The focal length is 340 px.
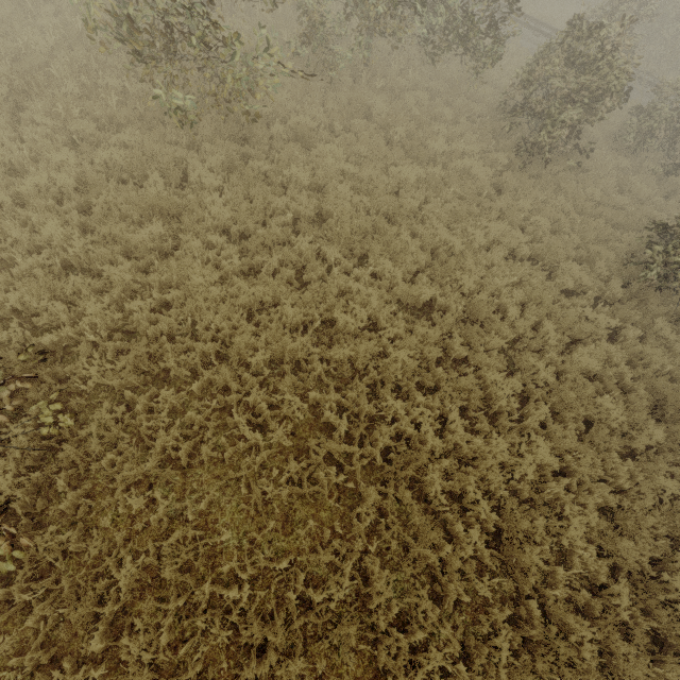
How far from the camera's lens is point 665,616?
5.32 metres

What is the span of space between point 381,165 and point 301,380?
21.4ft

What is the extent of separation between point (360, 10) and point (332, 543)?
45.0 feet

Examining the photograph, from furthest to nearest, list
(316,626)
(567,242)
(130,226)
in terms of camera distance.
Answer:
(567,242) → (130,226) → (316,626)

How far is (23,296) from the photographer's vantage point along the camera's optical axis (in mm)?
5555

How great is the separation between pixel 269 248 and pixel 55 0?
33.0 ft

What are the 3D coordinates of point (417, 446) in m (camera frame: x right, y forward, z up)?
(1.34, 5.92, -1.86)

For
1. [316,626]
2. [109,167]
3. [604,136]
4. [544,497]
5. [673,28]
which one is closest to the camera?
[316,626]

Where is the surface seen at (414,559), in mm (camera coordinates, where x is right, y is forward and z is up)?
(1152, 5230, -3375)

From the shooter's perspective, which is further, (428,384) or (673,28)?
(673,28)

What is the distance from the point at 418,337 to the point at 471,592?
13.8 feet

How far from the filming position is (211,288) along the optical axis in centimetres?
618

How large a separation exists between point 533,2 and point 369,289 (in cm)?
2892

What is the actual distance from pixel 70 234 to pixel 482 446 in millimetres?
8679

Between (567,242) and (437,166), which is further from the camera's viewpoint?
(437,166)

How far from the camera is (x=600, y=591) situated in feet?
18.3

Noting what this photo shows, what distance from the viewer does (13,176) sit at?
6.93m

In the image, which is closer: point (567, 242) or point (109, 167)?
point (109, 167)

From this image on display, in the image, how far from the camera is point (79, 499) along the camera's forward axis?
4.55m

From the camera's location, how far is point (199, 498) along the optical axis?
4.98m

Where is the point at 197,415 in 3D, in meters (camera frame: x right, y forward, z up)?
(-2.16, 5.14, -1.15)

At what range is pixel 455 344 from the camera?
7.05 metres

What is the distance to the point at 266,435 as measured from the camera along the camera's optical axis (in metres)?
5.63
